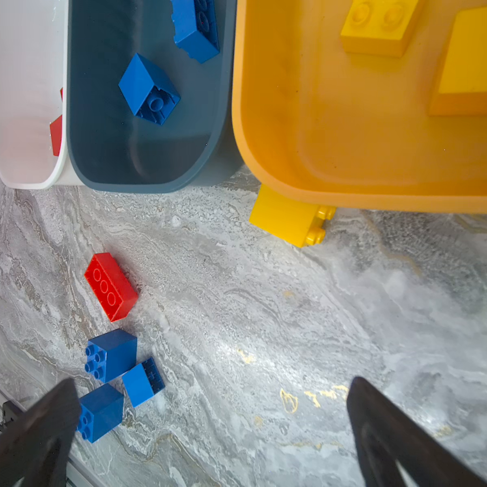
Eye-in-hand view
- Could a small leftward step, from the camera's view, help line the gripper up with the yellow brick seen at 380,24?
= no
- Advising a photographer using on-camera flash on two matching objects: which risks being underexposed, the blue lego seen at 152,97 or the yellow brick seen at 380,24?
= the blue lego
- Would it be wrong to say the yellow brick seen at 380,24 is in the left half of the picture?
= yes
